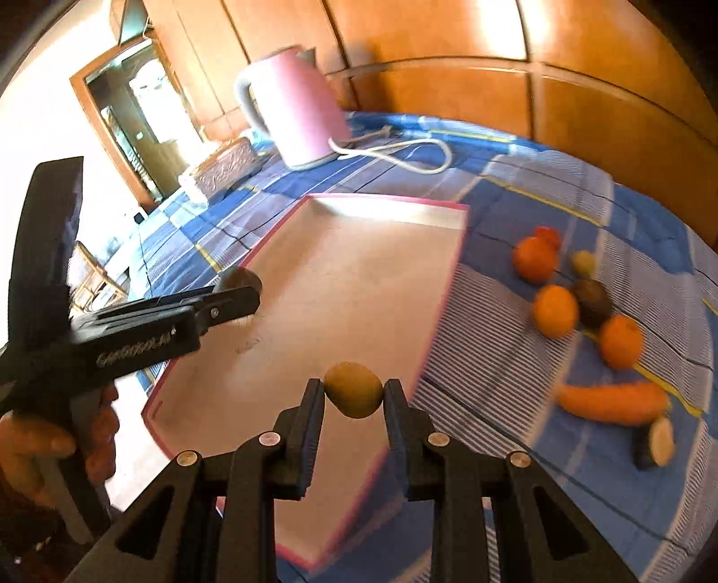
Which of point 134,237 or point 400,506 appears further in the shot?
point 134,237

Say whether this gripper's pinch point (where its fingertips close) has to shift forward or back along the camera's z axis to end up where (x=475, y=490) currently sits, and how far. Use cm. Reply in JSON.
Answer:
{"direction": "back", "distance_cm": 7.6}

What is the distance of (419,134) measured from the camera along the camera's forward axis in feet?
1.461

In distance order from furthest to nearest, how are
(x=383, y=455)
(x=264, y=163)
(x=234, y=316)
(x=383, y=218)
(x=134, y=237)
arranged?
(x=134, y=237), (x=264, y=163), (x=383, y=218), (x=234, y=316), (x=383, y=455)

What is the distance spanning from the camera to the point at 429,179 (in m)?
0.322

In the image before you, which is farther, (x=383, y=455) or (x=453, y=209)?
(x=453, y=209)

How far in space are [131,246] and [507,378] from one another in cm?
91.2

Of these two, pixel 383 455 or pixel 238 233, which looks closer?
pixel 383 455

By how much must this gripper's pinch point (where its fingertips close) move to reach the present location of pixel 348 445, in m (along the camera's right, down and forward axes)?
(-0.004, 0.046, 0.030)

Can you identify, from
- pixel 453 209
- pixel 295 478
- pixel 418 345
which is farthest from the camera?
pixel 453 209

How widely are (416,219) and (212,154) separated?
0.502 metres

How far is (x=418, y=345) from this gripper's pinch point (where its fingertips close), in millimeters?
76

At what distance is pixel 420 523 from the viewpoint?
0.393 ft

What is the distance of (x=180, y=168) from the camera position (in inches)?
121.16

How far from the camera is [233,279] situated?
0.173 m

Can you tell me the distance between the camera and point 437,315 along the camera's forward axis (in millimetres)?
167

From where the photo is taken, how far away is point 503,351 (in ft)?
0.561

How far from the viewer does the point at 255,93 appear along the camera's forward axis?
0.358 m

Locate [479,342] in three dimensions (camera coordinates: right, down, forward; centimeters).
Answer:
(8.9, 2.1, 18.1)

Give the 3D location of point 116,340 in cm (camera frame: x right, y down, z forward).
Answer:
(-8.8, 1.0, 7.4)

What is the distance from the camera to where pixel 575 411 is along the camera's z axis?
0.397ft

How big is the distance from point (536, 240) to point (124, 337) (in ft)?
0.882

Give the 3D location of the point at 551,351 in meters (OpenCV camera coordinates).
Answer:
(0.145, 0.028, 0.163)

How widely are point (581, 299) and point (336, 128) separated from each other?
45.7 cm

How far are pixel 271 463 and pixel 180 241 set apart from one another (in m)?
0.519

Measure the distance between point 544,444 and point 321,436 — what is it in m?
0.144

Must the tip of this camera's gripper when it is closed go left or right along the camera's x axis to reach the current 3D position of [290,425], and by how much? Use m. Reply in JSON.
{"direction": "left", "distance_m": 0.022}
